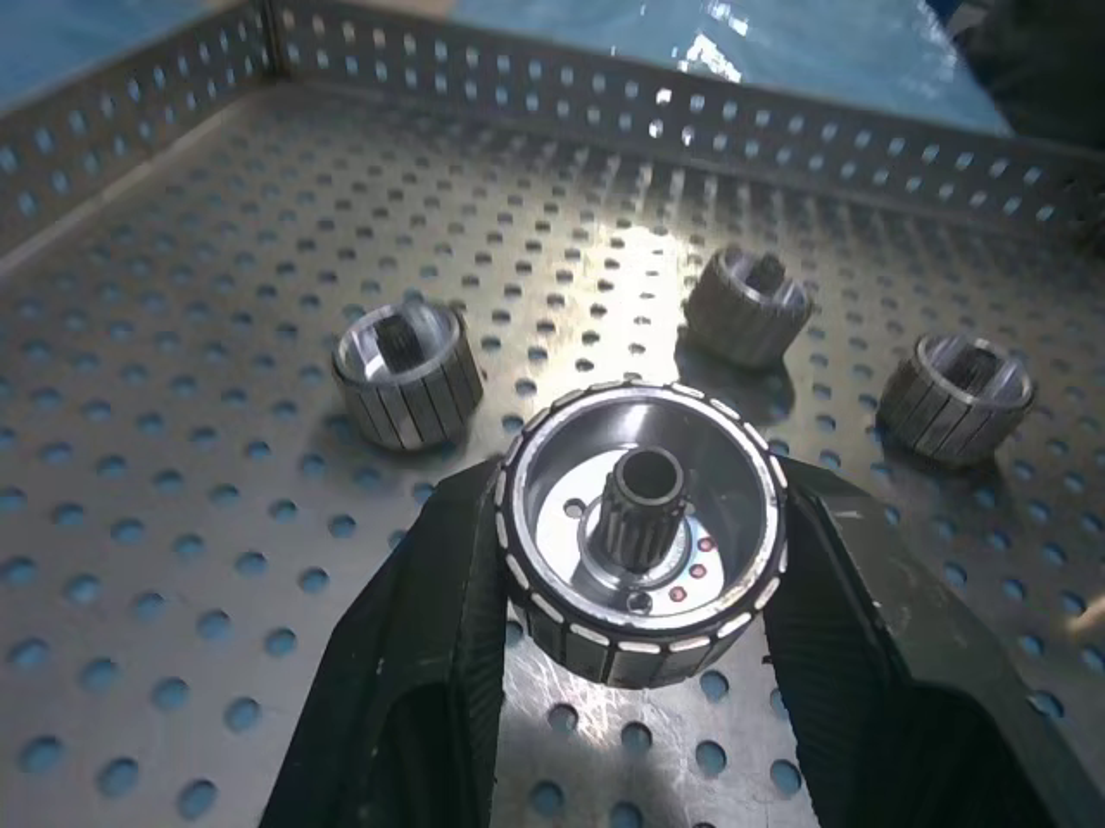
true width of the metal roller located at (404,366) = 3.5 centimeters
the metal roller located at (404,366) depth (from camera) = 18.8 centimeters
